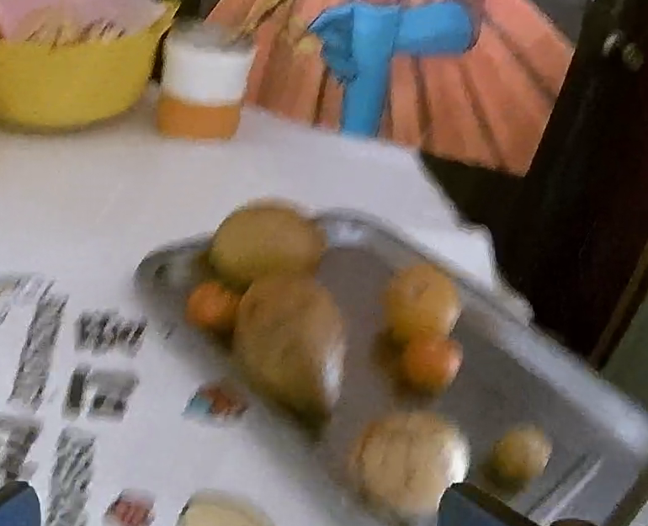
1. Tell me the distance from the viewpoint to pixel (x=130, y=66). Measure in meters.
0.505 meters
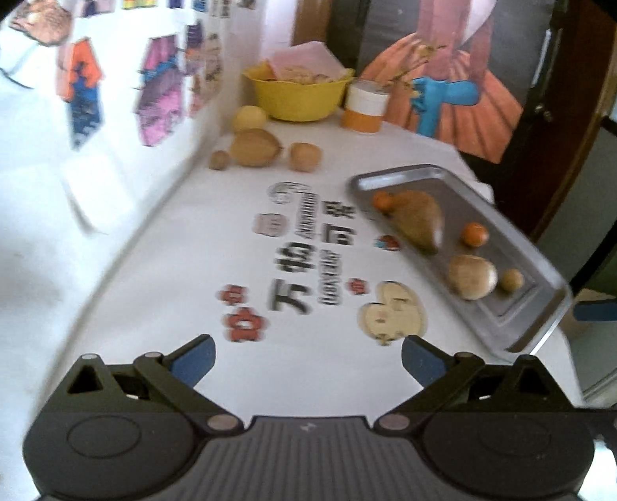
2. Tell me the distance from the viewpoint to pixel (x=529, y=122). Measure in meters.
0.749 meters
